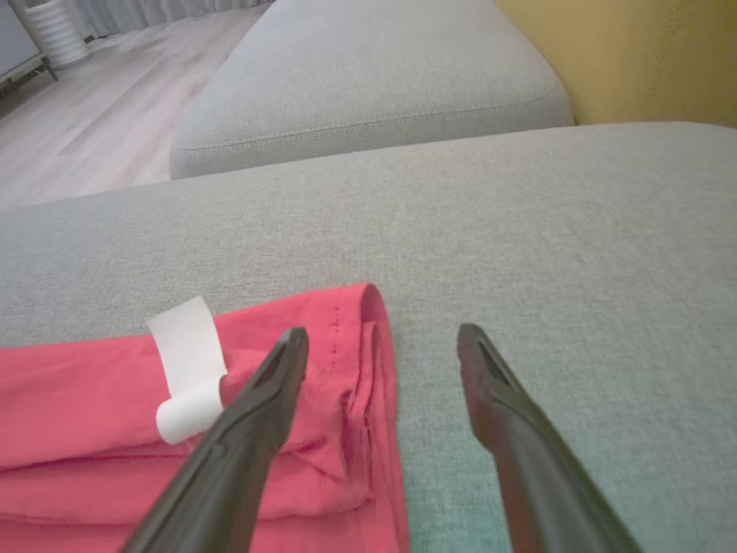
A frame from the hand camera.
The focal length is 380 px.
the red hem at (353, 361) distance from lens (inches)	6.0
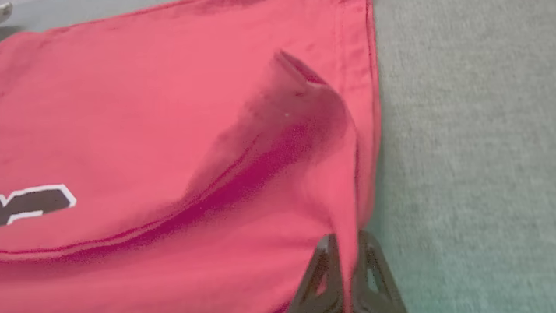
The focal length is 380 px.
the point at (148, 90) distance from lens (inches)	8.6
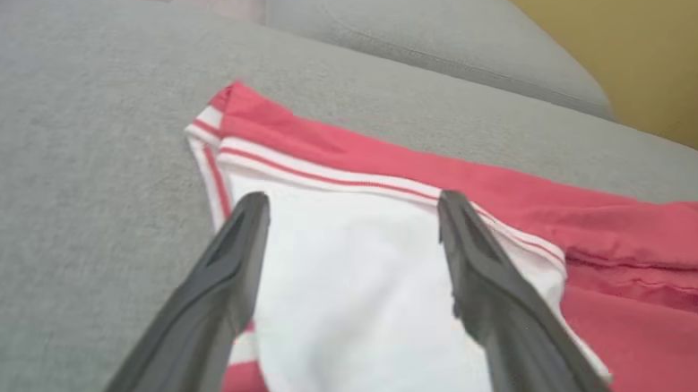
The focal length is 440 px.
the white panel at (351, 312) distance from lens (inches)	6.1
